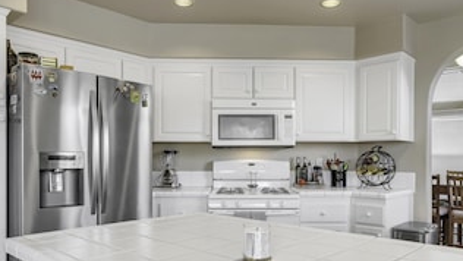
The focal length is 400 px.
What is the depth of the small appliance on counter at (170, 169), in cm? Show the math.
Endpoints: (169, 149), (169, 188)
True size ≈ 39.1 cm
Size in pixels = 188 - 149 = 39 px
Depth = focal length × true size / size in pixels = 400 × 39.1 / 39 = 401.0 cm
